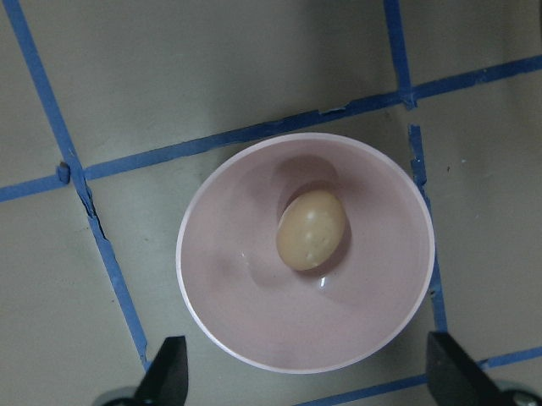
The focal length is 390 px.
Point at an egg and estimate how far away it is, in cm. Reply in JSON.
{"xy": [313, 222], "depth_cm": 24.0}
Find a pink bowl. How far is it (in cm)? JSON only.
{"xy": [283, 320], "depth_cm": 25.0}
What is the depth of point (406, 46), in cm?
24.7
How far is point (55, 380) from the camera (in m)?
0.298
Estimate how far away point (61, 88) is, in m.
0.244
